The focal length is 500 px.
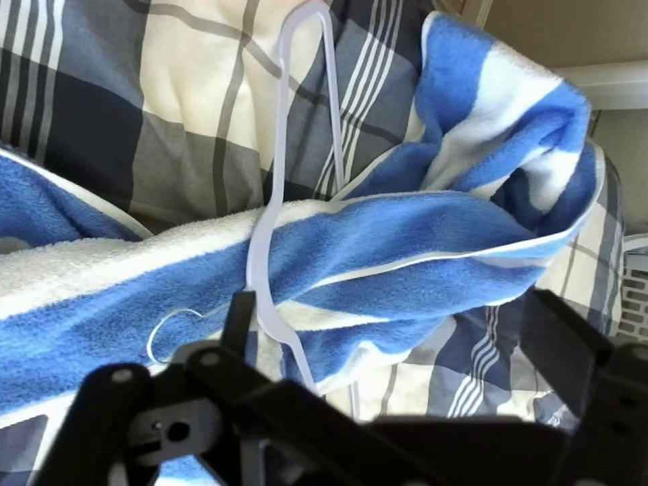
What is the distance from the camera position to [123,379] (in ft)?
0.335

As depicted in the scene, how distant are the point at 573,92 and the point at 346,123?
19.6 cm

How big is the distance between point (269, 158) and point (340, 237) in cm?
9.1

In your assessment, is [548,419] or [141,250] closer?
[141,250]

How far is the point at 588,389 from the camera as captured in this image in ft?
0.426

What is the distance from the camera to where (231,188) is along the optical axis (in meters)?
0.396

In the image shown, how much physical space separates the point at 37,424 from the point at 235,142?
253 mm

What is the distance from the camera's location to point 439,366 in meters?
0.623

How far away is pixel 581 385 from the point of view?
132mm

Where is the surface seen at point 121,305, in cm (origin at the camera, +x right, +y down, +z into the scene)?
(-13.4, 4.1, 32.0)

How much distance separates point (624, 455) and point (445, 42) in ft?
1.519

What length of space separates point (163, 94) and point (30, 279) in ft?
0.513

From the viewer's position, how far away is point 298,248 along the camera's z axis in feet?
1.371

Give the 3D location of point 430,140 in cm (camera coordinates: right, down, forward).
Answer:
(11.2, -10.8, 52.9)

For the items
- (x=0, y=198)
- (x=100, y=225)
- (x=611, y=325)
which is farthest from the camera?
(x=611, y=325)

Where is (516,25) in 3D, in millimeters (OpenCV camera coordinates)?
(512, -584, 1361)

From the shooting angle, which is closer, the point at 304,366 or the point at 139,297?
the point at 139,297

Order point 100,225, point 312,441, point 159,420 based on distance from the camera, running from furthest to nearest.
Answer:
point 100,225
point 159,420
point 312,441

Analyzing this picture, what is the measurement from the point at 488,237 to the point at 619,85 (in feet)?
2.869

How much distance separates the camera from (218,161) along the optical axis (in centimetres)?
38.6

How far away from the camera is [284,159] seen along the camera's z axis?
1.354 ft

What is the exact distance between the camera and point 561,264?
2.445 feet

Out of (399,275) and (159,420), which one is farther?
(399,275)
